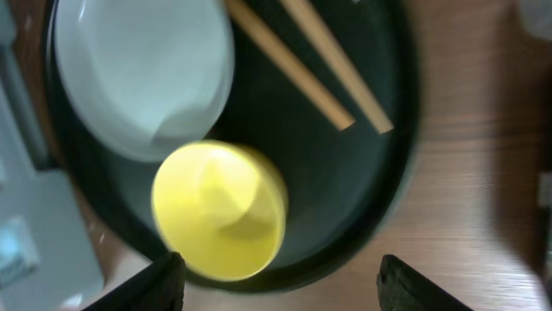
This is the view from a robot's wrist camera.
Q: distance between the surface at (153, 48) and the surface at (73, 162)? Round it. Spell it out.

Sixteen centimetres.

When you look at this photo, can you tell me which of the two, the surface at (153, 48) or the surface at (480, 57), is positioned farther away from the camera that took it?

The surface at (153, 48).

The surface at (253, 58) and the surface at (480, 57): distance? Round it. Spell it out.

Seventeen centimetres.

